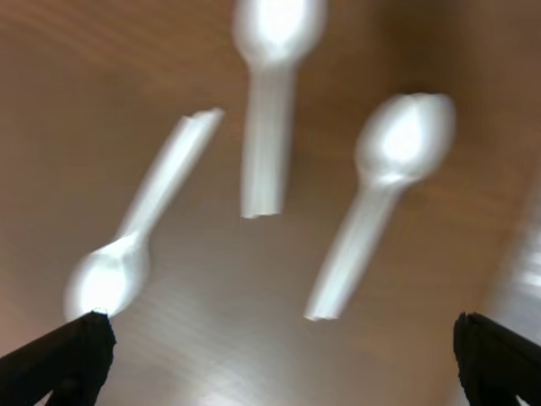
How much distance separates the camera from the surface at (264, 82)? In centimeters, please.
25.7 cm.

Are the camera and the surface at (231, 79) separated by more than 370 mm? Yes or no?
No.

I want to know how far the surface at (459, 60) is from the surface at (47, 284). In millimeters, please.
332 mm.

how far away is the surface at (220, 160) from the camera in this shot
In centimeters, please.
25.9 cm.

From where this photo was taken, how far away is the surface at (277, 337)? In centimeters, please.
25.9 cm.

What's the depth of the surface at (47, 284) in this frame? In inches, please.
10.3 in.

